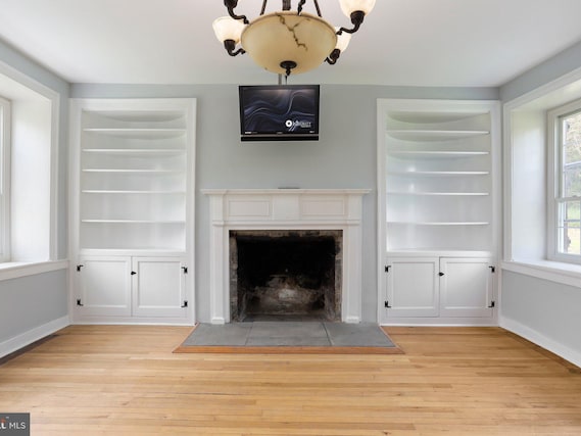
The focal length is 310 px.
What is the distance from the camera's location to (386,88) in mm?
3264

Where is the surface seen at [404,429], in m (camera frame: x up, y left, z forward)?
(-1.18, -0.64, 1.71)

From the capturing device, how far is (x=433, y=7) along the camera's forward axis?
2.08 m

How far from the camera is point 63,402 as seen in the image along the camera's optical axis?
191 cm

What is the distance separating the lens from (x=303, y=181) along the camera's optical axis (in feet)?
10.7

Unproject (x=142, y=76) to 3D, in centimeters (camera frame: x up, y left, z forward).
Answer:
(142, 148, 303)

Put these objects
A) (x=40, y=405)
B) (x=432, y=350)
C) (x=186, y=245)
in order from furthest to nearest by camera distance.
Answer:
(x=186, y=245) → (x=432, y=350) → (x=40, y=405)

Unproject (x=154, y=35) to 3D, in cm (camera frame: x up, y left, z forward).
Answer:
(143, 106, 237)

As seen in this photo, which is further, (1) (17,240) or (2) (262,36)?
(1) (17,240)

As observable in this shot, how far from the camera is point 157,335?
296 cm

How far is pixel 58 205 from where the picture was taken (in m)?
3.08

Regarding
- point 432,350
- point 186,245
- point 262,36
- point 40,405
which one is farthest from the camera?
point 186,245

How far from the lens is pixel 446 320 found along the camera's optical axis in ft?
10.8

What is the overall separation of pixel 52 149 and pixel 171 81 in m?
1.36

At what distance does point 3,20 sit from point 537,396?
4.54 meters

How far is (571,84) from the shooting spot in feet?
8.51

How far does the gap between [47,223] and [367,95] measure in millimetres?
3502

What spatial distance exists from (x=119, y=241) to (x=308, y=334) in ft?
7.79

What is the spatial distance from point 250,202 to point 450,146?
7.84 feet

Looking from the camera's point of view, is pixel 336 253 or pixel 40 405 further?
pixel 336 253

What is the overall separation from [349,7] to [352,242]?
2295 mm

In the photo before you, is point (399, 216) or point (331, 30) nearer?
point (331, 30)

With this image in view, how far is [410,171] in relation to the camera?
3.42 metres
